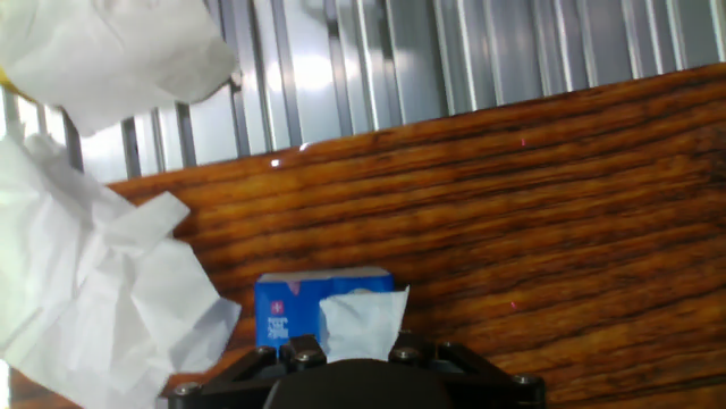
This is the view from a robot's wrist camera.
Checking: how far is the spot at pixel (613,353) from my camera right now? 39.9 centimeters
What's the camera depth reading for the napkin @ (362,324)? 32.8 centimeters
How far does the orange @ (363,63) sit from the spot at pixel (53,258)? not in the image
